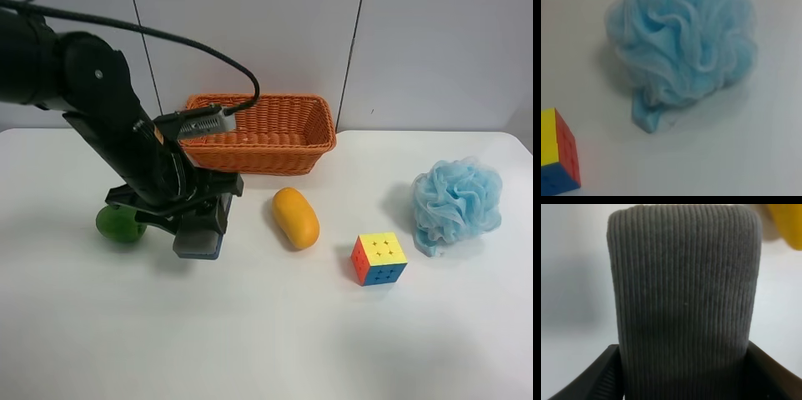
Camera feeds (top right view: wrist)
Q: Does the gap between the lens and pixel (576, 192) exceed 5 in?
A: yes
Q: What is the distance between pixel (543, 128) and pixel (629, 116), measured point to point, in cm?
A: 7.7
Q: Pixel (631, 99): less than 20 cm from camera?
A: no
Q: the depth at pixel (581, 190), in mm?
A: 324
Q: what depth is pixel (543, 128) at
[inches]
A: 11.8
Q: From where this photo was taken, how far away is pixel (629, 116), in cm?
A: 35.5
